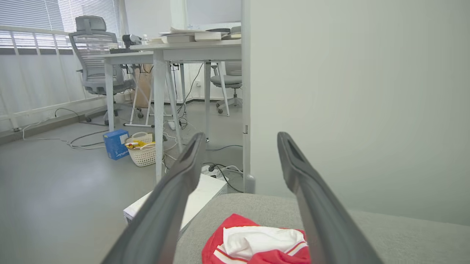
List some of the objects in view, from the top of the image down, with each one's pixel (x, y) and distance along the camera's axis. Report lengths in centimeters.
1. white book: [205, 36], 66.1 cm
2. gray office chair: [91, 37], 178.2 cm
3. white book: [167, 39], 72.2 cm
4. white desk: [207, 52], 73.4 cm
5. blue box: [114, 141], 132.6 cm
6. white plastic basket: [145, 156], 123.2 cm
7. white box: [208, 187], 77.8 cm
8. red and white cloth: [238, 239], 26.7 cm

